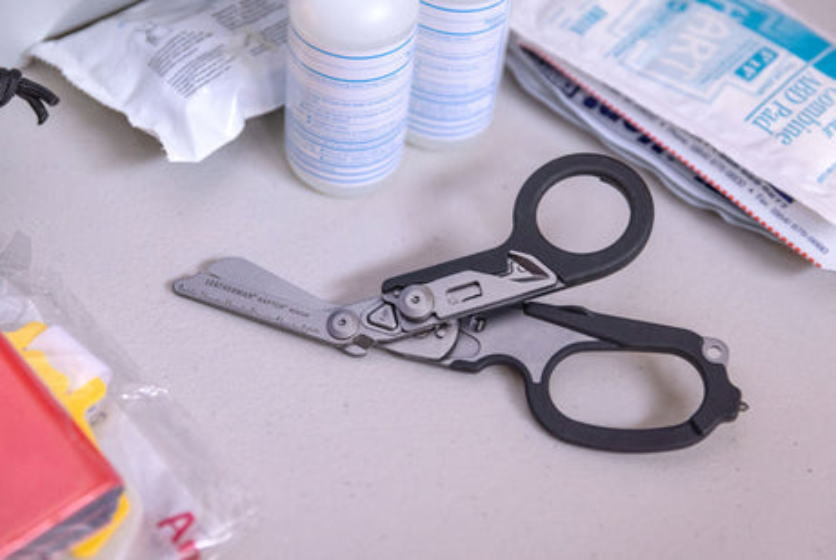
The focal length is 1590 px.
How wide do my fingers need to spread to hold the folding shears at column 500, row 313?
8 cm
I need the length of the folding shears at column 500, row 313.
17 cm
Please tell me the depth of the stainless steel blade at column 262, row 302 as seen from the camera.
51 cm
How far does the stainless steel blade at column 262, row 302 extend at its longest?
6 cm
